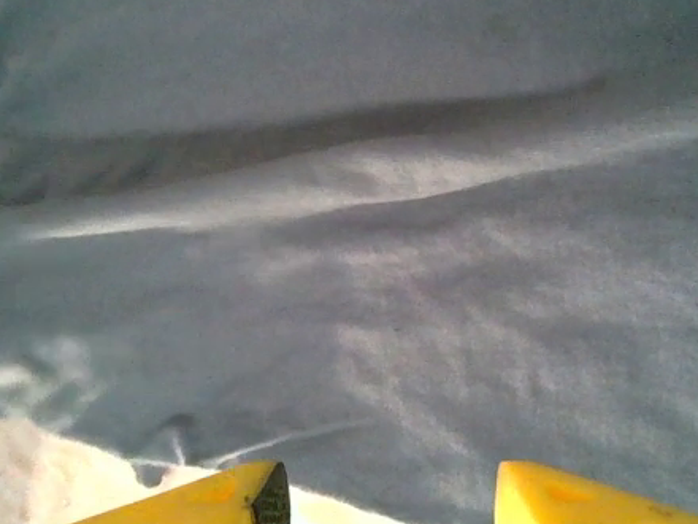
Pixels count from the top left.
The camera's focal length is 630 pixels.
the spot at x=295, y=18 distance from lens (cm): 20.7
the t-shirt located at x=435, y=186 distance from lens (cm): 19.1
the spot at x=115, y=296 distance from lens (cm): 29.0
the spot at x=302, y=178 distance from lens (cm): 21.8
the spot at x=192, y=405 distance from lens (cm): 27.4
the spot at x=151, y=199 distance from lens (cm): 26.3
